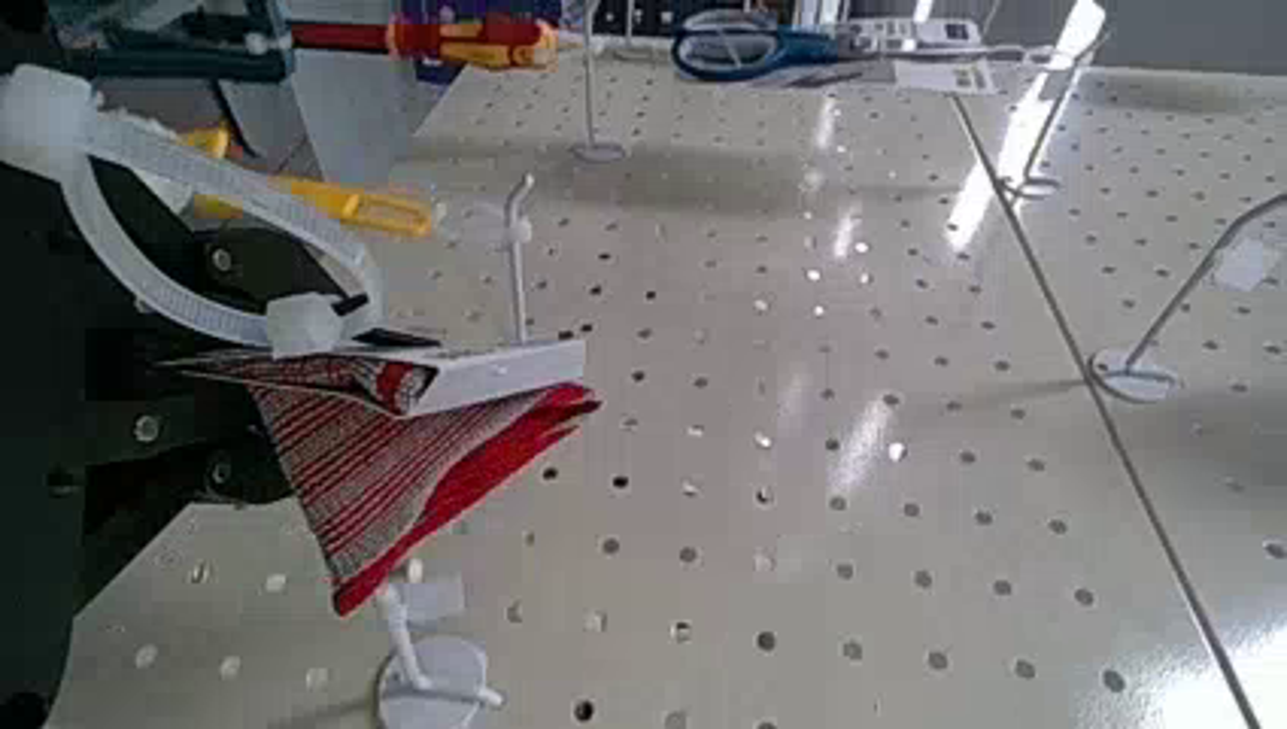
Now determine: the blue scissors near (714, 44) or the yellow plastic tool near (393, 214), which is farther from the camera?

blue scissors

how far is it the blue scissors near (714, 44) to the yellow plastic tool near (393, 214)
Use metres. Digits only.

0.218

